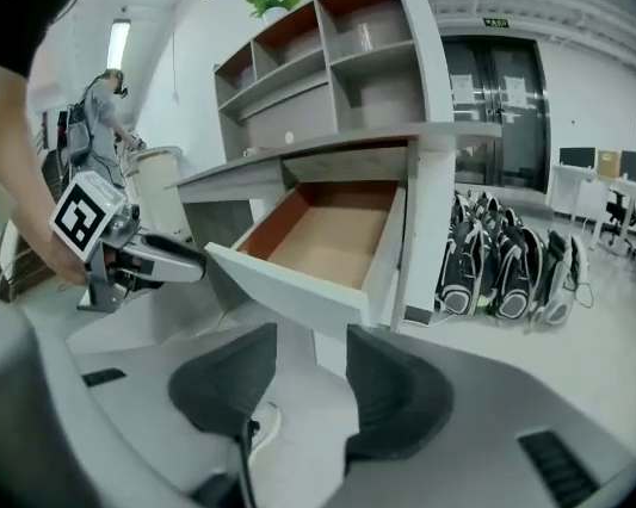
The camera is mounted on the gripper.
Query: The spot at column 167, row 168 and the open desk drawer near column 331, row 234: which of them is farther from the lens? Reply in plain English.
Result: In this photo, of the spot at column 167, row 168 and the open desk drawer near column 331, row 234, the more distant one is the spot at column 167, row 168.
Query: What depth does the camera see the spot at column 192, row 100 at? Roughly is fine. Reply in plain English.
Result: The estimated depth of the spot at column 192, row 100 from the camera is 90 cm.
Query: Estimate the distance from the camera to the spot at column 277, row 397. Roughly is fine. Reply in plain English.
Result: The distance from the camera to the spot at column 277, row 397 is 48 cm.
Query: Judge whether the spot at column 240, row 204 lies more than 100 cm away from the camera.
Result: Nope.
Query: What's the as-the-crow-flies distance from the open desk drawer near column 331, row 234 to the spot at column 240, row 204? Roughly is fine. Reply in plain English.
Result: The spot at column 240, row 204 lies at a distance from the open desk drawer near column 331, row 234 of about 75 cm.
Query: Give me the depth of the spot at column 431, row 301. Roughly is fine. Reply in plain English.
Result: The distance between the lens and the spot at column 431, row 301 is 66 cm.
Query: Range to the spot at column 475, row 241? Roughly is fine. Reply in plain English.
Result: Measured from the camera, the spot at column 475, row 241 is 60 cm away.
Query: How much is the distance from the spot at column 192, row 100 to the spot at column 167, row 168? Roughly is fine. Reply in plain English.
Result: Going straight from the spot at column 192, row 100 to the spot at column 167, row 168 covers 56 cm.
